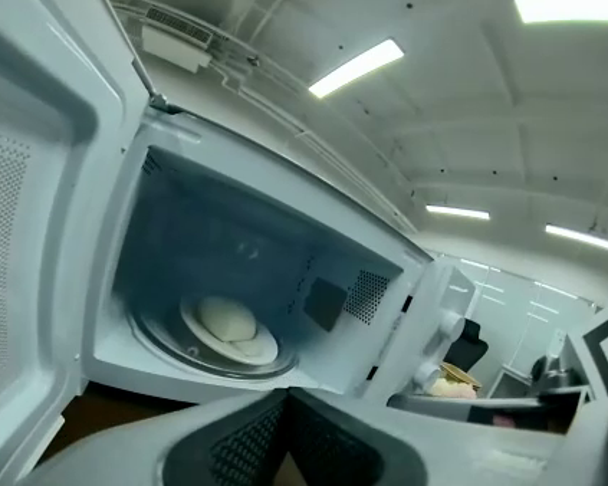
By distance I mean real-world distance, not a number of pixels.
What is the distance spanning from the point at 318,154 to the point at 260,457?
405.1cm

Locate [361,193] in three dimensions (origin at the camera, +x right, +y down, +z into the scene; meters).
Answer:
(1.154, -1.017, 4.380)

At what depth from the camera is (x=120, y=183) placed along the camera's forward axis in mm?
124

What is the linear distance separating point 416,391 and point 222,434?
0.316m

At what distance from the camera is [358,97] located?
316.9cm

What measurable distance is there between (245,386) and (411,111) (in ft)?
13.008

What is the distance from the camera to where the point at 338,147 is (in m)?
3.605

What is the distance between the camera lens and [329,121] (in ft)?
11.248

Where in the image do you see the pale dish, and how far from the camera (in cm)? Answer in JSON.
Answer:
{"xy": [230, 327], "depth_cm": 24.4}

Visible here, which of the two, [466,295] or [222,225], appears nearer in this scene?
[466,295]

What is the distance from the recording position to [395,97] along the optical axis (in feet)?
9.515

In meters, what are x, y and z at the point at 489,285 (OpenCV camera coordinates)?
(3.664, 0.684, 3.529)

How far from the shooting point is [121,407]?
0.400ft

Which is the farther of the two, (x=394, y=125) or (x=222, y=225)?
(x=394, y=125)

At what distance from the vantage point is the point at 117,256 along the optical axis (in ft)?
0.475

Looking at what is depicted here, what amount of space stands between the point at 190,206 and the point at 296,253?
239mm

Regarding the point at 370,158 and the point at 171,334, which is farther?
the point at 370,158

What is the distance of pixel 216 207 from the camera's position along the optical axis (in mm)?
402
